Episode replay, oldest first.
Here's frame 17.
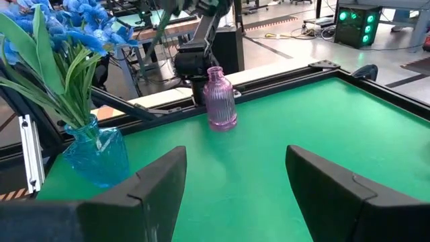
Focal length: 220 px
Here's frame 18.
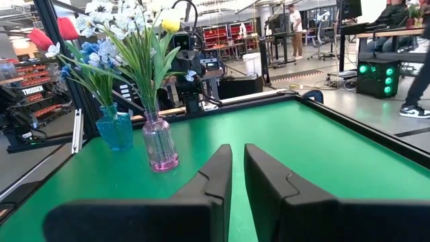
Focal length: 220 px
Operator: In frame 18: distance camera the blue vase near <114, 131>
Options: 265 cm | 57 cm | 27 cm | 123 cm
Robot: 57 cm
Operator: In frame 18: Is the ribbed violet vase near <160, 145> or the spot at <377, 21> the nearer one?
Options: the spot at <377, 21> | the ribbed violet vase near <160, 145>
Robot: the ribbed violet vase near <160, 145>
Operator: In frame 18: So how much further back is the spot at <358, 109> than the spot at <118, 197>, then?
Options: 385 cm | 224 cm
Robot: 224 cm
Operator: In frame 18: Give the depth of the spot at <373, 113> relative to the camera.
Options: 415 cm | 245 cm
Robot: 245 cm
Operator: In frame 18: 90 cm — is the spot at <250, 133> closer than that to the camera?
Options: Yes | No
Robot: Yes
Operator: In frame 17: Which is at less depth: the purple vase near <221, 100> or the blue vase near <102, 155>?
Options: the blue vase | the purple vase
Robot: the blue vase
